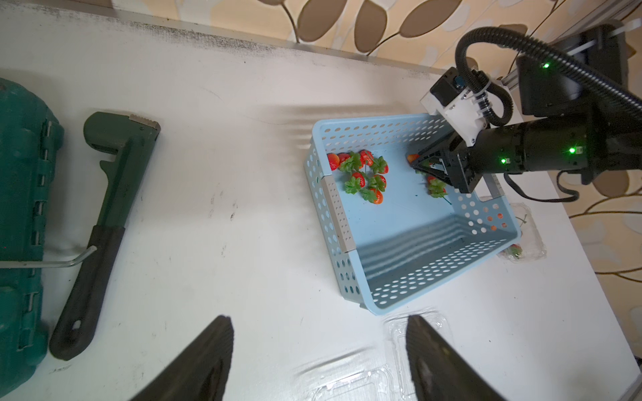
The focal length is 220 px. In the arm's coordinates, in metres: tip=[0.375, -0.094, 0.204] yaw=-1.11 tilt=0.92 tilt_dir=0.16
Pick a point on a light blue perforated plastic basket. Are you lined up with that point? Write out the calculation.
Light blue perforated plastic basket: pixel (402, 244)
Going straight down, the gripper lands at: (258, 308)
Offset right in the image ≈ 0.211 m
Offset up in the image ≈ 0.083 m
Image right, in the arm's axes = (cos(yaw), sin(yaw)) = (cos(-1.11), sin(-1.11)) = (0.445, -0.896)
Image up, in the arm's axes = (-sin(yaw), cos(yaw)) = (0.896, 0.445)
Move = offset right × image right + offset up × image up = 0.211 × (0.445, -0.896) + 0.083 × (0.896, 0.445) = (0.168, -0.152) m
New position = tip + move = (0.375, -0.094) + (0.168, -0.152) = (0.543, -0.246) m
Distance to move = √(0.168² + (-0.152)²) = 0.227 m
Lined up (within 0.02 m)? 0.227 ≥ 0.02, so no
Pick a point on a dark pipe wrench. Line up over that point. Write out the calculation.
Dark pipe wrench: pixel (121, 135)
Going straight down, the gripper lands at: (258, 308)
Offset right in the image ≈ -0.165 m
Offset up in the image ≈ 0.161 m
Image right, in the arm's axes = (cos(yaw), sin(yaw)) = (cos(-1.11), sin(-1.11)) = (0.445, -0.896)
Image up, in the arm's axes = (-sin(yaw), cos(yaw)) = (0.896, 0.445)
Move = offset right × image right + offset up × image up = -0.165 × (0.445, -0.896) + 0.161 × (0.896, 0.445) = (0.071, 0.219) m
New position = tip + move = (0.375, -0.094) + (0.071, 0.219) = (0.446, 0.125) m
Distance to move = √(0.071² + 0.219²) = 0.230 m
Lined up before moving (within 0.02 m)? 0.230 ≥ 0.02, so no
